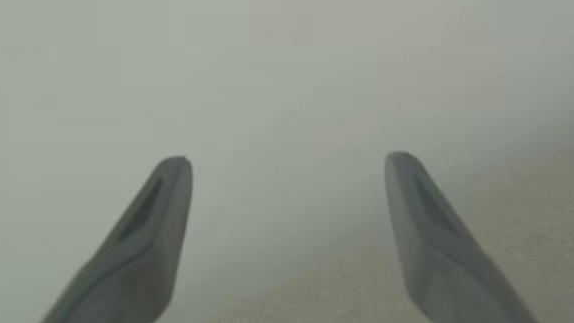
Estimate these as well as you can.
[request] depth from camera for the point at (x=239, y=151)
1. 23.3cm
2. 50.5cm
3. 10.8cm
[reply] 2
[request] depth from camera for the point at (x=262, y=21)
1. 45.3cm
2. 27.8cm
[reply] 1
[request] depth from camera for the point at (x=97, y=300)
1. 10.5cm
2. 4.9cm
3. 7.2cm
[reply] 3
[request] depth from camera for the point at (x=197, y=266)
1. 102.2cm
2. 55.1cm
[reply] 2
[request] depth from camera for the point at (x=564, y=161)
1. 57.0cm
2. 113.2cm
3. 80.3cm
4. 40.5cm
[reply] 4
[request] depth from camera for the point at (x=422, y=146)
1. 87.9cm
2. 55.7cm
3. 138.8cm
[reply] 2
